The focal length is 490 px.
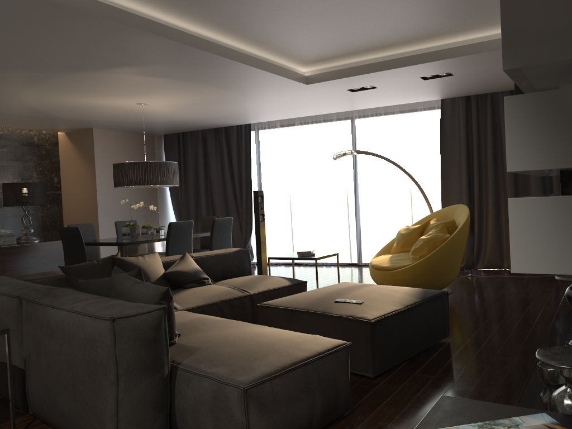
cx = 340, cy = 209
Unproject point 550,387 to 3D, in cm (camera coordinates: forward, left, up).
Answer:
(181, -77, -66)

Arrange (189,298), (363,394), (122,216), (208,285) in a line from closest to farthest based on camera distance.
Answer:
(363,394), (189,298), (208,285), (122,216)

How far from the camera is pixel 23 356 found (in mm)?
2774

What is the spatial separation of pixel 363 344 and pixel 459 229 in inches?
95.8

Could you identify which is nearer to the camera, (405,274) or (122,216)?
(405,274)

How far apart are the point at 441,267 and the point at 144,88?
387cm

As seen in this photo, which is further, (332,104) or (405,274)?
(332,104)

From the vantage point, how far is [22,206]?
7733 millimetres

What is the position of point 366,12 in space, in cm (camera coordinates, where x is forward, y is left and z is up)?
(412, -23, 166)

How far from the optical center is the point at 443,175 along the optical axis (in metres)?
7.23

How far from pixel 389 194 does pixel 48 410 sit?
6117mm

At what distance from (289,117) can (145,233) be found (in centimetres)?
296

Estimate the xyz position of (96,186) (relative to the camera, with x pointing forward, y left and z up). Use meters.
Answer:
(8.13, 4.02, 0.38)

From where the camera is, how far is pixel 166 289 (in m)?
2.49

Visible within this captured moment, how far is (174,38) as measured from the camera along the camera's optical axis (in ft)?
13.3

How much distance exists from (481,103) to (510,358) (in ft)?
15.1

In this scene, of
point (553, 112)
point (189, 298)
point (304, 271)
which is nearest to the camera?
point (553, 112)

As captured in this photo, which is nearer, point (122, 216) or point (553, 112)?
point (553, 112)

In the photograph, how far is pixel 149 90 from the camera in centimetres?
573

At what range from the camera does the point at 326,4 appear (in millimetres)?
3913

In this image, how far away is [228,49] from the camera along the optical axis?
4633 mm

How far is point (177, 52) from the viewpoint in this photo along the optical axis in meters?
4.37

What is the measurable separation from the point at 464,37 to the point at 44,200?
675 centimetres
